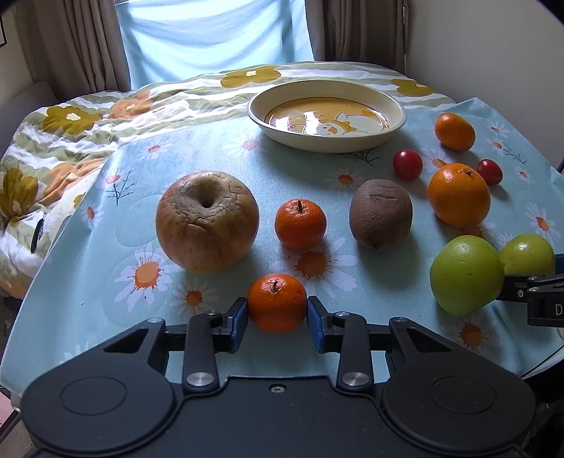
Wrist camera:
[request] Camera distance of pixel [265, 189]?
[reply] 245 millimeters.
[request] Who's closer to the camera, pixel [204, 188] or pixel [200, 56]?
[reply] Pixel [204, 188].
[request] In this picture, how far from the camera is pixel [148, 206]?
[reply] 249 millimeters.
